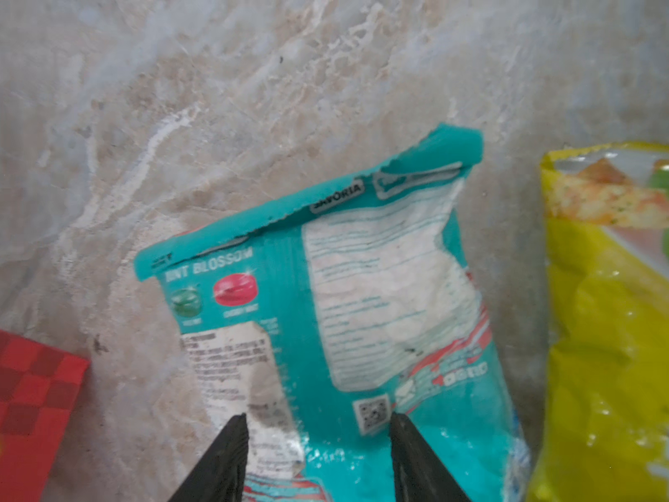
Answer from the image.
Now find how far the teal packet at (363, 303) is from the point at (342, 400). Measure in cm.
3.1
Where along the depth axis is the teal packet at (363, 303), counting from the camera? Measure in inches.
3.5
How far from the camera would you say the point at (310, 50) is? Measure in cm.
13.0
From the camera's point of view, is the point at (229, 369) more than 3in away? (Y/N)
Y
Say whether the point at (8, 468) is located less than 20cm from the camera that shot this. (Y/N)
Y
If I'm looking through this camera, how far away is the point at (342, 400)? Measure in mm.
92
